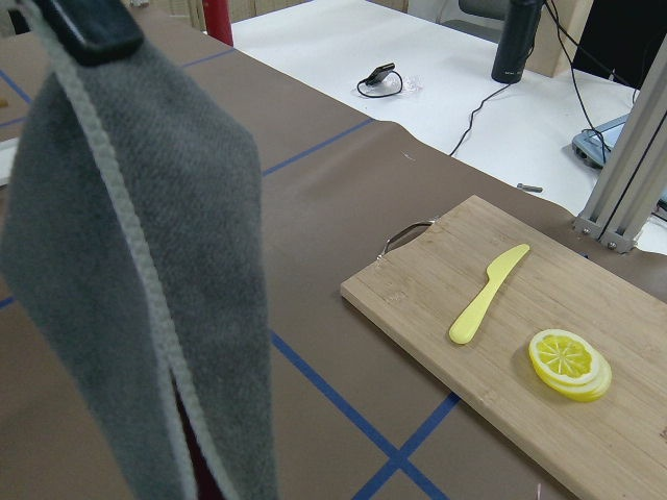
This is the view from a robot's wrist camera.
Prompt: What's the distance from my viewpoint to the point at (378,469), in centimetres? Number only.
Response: 39.1

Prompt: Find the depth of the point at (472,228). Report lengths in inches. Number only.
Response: 22.8

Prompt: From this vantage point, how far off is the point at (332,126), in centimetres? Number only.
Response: 77.9

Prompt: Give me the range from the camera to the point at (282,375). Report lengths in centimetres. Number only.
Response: 45.2

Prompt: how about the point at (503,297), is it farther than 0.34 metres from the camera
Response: Yes

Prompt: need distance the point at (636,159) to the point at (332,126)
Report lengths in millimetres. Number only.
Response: 434

